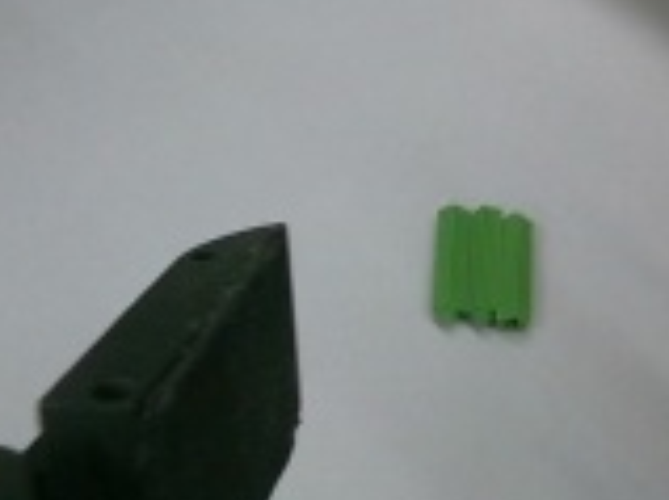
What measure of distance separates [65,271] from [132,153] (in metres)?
0.031

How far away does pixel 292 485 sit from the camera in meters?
0.168

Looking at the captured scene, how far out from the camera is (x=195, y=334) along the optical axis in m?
0.079

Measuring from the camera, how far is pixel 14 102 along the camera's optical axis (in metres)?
0.226

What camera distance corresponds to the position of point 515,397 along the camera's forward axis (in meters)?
0.170

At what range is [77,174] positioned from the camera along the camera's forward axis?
0.699 feet

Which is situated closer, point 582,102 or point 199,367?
point 199,367

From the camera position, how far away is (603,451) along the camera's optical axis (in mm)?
162

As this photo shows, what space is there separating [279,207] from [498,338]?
5.6cm

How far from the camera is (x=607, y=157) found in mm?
196

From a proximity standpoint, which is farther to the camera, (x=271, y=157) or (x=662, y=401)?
(x=271, y=157)

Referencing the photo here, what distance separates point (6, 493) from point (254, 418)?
25 millimetres

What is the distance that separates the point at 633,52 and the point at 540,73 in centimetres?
2.4

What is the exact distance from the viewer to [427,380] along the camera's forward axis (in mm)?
175

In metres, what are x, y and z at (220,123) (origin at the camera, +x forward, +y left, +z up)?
(0.215, 0.024, 0.029)

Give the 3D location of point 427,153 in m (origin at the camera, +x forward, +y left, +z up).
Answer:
(0.203, -0.021, 0.022)

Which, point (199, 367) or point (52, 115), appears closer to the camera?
point (199, 367)
